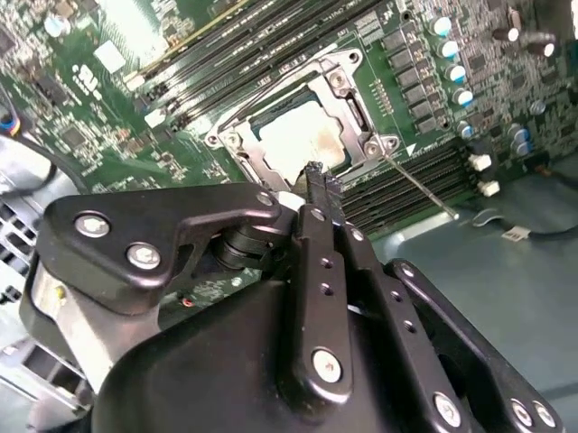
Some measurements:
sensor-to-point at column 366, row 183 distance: 23.1 cm
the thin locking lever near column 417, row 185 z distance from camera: 22.5 cm
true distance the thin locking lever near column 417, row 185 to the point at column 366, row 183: 3.2 cm
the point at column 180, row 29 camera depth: 18.7 cm
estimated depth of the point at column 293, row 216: 12.2 cm
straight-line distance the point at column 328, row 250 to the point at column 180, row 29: 15.4 cm
